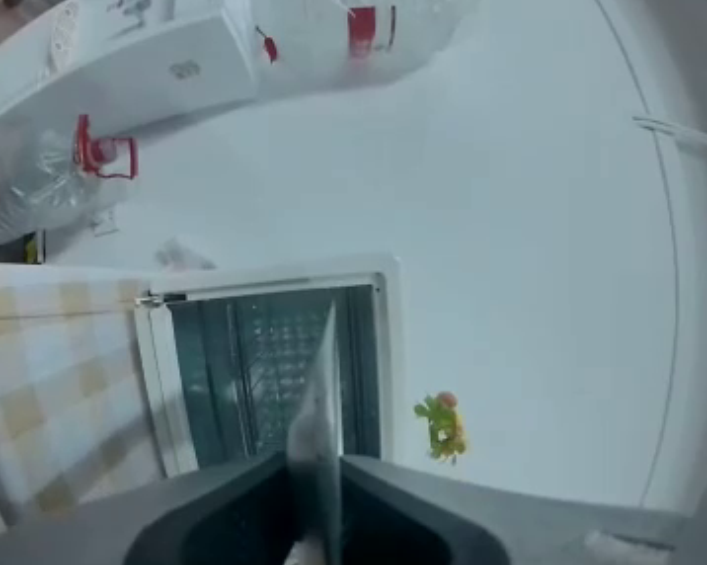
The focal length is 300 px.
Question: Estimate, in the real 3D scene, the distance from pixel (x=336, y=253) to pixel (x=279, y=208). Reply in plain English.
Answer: Going straight from pixel (x=336, y=253) to pixel (x=279, y=208) covers 6.8 in.

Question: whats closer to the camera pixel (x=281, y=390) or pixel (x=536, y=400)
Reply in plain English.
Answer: In this photo, of pixel (x=281, y=390) and pixel (x=536, y=400), the one closer to the camera is pixel (x=281, y=390).

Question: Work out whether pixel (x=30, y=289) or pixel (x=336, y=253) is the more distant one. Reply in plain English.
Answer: Checking pixel (x=30, y=289) against pixel (x=336, y=253), the farther from the camera turns out to be pixel (x=336, y=253).

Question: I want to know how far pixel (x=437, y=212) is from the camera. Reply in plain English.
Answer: Pixel (x=437, y=212) has a depth from the camera of 27.8 in.

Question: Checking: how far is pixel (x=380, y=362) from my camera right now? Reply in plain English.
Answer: The distance between the camera and pixel (x=380, y=362) comes out to 10.7 in.

